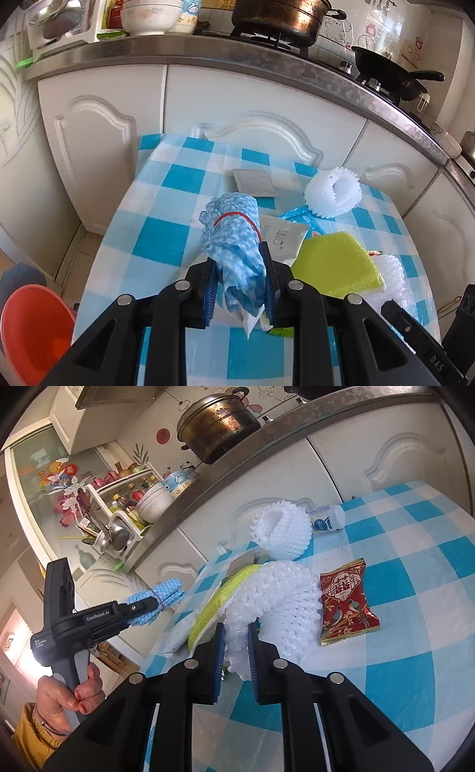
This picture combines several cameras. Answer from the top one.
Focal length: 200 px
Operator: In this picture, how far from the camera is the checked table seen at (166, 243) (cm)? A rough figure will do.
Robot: about 20 cm
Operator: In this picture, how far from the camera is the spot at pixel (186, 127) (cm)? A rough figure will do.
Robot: about 36 cm
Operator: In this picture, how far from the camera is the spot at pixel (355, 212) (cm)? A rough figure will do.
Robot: about 33 cm
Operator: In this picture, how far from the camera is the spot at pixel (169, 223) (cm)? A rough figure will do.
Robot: about 22 cm
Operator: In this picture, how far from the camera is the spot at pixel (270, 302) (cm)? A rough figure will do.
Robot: about 7 cm
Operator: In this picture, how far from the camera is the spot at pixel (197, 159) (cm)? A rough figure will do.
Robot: about 33 cm
